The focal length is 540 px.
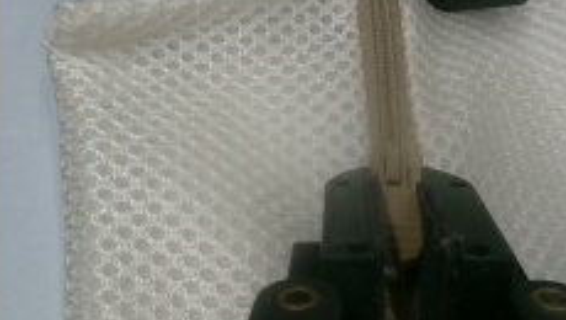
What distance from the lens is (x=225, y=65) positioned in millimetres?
134

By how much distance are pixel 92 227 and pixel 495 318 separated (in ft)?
0.282

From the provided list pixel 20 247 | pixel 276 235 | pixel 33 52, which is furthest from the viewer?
pixel 33 52

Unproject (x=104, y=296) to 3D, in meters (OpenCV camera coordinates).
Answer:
(-0.037, 0.029, 0.114)

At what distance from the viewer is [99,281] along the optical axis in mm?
115

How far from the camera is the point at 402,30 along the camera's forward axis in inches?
5.22

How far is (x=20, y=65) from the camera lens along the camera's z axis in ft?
0.461

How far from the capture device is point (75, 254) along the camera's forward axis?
0.119 m

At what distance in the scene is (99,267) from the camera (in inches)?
4.58

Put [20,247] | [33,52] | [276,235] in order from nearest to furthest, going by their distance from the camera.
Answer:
[276,235]
[20,247]
[33,52]

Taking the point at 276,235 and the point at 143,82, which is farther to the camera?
the point at 143,82

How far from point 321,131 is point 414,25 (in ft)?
0.149

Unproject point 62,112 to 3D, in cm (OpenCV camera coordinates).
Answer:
(-5.0, -1.1, 13.0)

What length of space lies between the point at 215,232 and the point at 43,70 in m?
0.063

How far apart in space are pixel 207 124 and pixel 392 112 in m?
0.044

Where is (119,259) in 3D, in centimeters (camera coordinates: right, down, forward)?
(-3.4, 2.1, 11.6)

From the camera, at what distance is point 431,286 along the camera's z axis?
7.8cm

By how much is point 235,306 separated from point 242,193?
26 millimetres

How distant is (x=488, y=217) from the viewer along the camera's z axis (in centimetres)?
7.7

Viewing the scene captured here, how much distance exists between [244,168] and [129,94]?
0.035m

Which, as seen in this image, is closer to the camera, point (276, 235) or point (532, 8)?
point (276, 235)

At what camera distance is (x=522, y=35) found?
0.137 metres
